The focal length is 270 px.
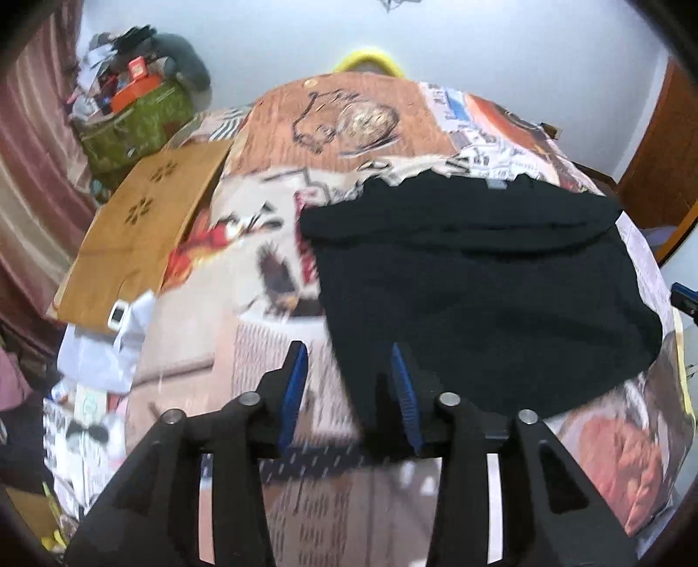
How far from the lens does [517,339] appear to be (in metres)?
0.177

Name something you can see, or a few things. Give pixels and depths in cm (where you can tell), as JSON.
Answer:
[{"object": "printed blanket", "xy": [349, 113], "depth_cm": 48.3}, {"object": "wooden door", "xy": [658, 166]}, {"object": "wooden folding board", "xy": [144, 244], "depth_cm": 37.5}, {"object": "black garment", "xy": [476, 283], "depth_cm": 20.4}]

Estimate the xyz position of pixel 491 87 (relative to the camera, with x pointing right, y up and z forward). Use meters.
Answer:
(0.778, 1.070, 1.031)

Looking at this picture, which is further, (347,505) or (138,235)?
(138,235)

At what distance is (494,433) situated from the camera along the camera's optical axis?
0.211 ft

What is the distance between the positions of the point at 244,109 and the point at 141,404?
34.11 inches

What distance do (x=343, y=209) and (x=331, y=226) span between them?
0.026 m

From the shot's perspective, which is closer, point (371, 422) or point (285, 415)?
point (285, 415)

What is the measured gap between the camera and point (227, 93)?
3.586ft

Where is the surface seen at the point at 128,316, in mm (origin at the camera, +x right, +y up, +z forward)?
(-303, -47, 270)

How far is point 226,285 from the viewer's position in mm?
242

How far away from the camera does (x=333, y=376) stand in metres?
0.198

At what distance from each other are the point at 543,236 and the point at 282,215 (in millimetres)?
318

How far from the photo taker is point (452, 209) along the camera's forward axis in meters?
0.251

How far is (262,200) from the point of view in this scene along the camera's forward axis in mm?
376

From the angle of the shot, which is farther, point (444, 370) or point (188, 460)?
point (444, 370)

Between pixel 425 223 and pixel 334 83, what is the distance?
20.22 inches

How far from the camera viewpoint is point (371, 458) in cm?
14.8
